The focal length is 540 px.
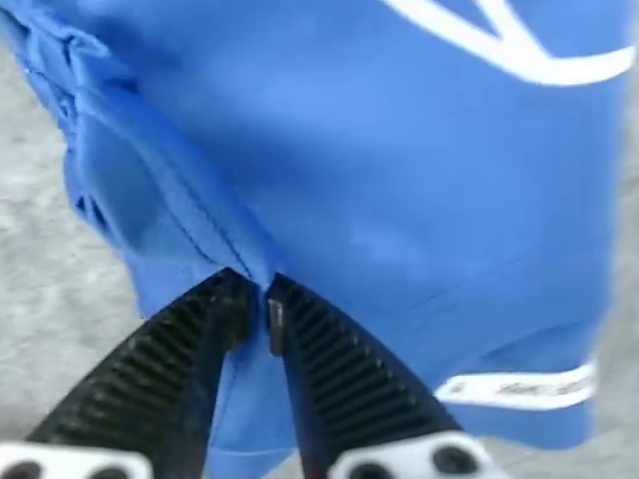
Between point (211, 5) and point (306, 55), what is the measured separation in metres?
0.026

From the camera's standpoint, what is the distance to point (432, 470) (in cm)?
7.7

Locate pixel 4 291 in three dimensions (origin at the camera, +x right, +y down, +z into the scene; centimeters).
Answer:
(-10.8, 1.8, 18.1)

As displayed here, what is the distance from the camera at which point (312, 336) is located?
109 millimetres

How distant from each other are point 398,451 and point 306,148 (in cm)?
8.7

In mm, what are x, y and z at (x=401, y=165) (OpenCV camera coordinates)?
(22, -20, 146)

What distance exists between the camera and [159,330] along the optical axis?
105mm

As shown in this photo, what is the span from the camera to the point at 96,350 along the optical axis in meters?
0.193

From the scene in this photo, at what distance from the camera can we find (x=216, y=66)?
0.444ft

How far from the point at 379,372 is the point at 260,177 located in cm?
7.2

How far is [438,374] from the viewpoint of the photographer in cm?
17.3

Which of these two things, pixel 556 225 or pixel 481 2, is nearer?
pixel 481 2

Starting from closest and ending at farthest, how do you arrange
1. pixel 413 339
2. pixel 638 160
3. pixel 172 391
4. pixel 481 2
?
1. pixel 172 391
2. pixel 481 2
3. pixel 638 160
4. pixel 413 339

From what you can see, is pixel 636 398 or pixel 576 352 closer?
pixel 576 352

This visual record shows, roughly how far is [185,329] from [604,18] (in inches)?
4.57

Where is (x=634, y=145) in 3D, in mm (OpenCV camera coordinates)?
(85, -25, 149)

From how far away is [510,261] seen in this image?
16.0cm

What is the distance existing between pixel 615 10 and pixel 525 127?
0.104ft

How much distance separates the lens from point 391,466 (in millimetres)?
77

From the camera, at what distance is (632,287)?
6.64 inches

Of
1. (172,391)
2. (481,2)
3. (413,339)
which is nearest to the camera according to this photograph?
(172,391)

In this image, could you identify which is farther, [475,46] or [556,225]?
[556,225]
